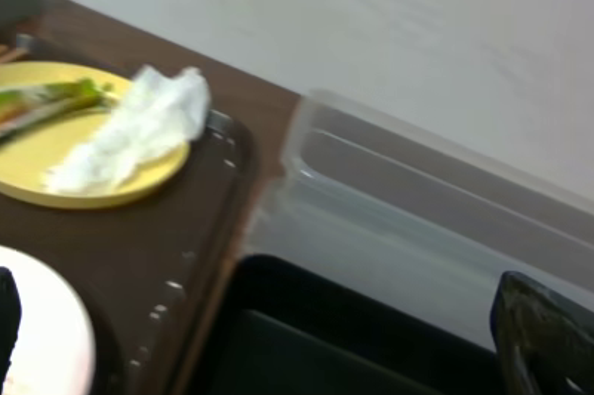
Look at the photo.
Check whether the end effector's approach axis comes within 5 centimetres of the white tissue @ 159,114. no
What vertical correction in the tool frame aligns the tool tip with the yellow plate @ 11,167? down: 8.9 centimetres
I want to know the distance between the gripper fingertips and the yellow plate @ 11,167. 29.5 centimetres
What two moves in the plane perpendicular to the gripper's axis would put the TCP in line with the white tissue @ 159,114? left: 7.9 centimetres, down: 8.2 centimetres
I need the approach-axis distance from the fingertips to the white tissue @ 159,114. 30.9 centimetres
